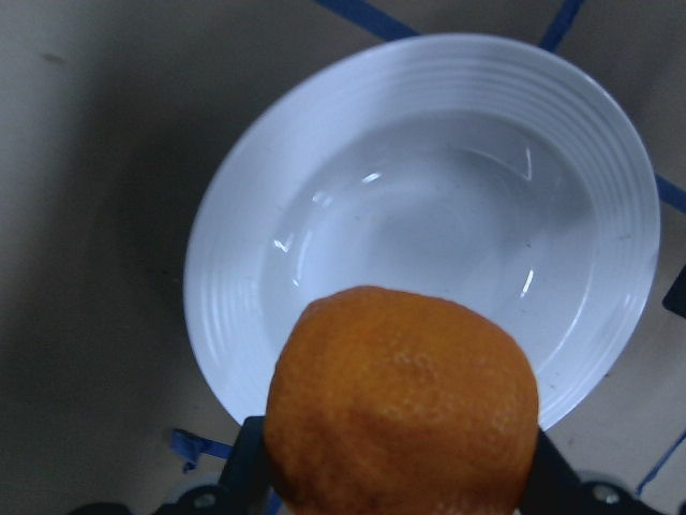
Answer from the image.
What's the distance from my viewpoint to point (60, 462) in mm? A rough figure will do. Format: JSON
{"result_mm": 272}
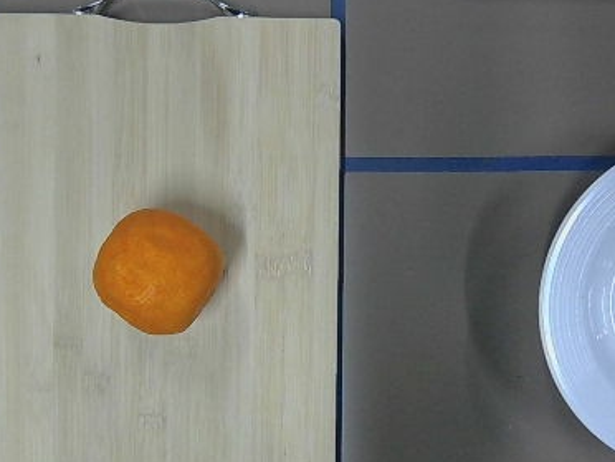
What's the distance from my viewpoint to point (343, 254) in mm? A rough figure will do. Format: JSON
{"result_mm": 520}
